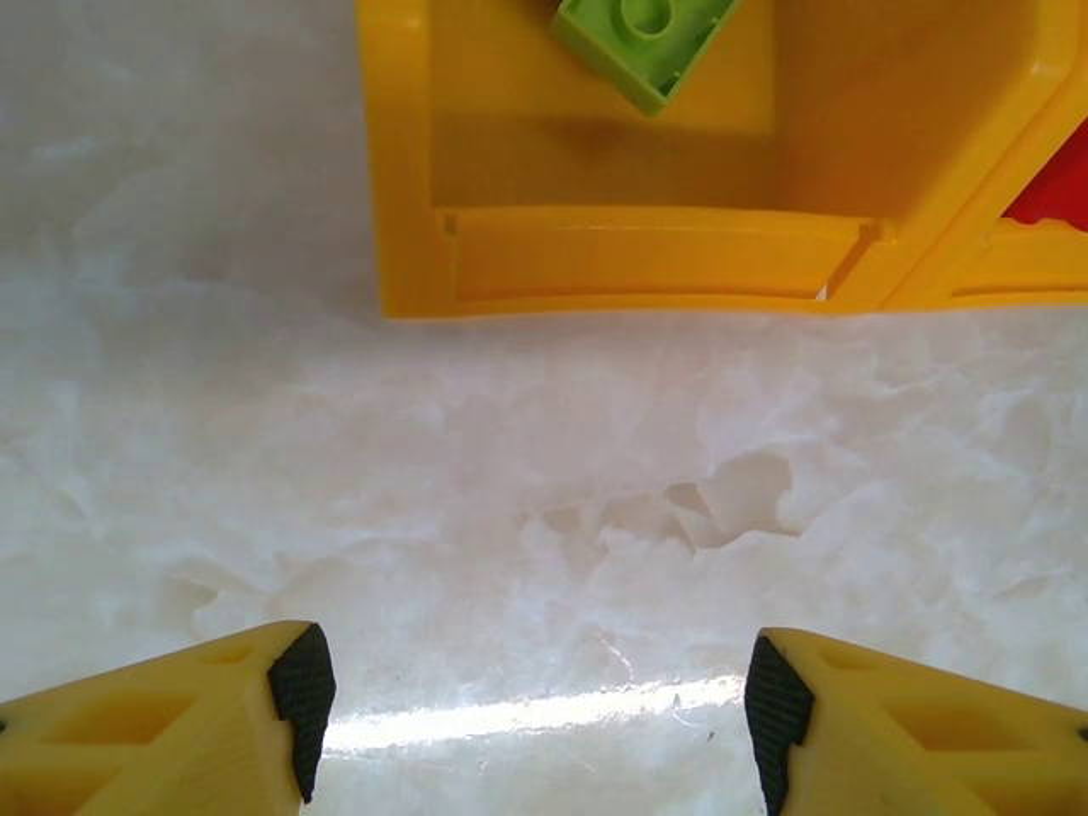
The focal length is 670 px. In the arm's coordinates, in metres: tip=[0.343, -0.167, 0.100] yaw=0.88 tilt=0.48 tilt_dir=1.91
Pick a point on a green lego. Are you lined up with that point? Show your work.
Green lego: at (646, 43)
Where the gripper would land: (452, 526)
Offset right in the picture ≈ 0.039 m
Offset up in the picture ≈ 0.115 m
Picture right, in the arm's axes = (cos(yaw), sin(yaw)) = (cos(0.88), sin(0.88)) = (0.637, 0.771)
Picture up, in the arm's axes = (-sin(yaw), cos(yaw)) = (-0.771, 0.637)
Move = offset right * picture right + offset up * picture up = 0.039 * (0.637, 0.771) + 0.115 * (-0.771, 0.637) = (-0.064, 0.103) m
Goal = tip + move = (0.343, -0.167) + (-0.064, 0.103) = (0.279, -0.064) m
Distance to move = sqrt((-0.064)^2 + 0.103^2) = 0.121 m
Lined up (within 0.02 m)? 0.121 >= 0.02, so no
